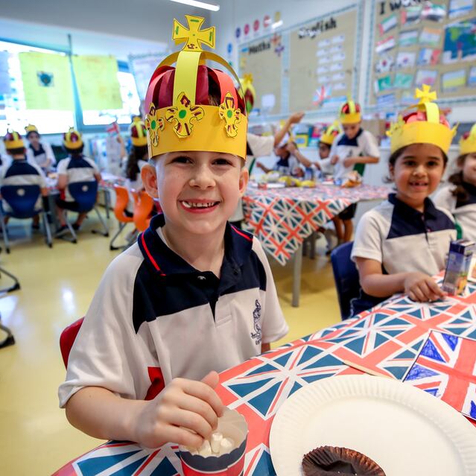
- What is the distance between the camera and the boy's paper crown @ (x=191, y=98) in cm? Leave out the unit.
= 68.1
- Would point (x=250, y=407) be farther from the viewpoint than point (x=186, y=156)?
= no
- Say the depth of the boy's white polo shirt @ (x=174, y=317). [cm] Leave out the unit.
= 72.2
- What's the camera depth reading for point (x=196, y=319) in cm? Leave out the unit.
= 74.5
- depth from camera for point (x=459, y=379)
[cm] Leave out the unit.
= 65.4
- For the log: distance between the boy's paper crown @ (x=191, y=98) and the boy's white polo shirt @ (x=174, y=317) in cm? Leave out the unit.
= 37.5
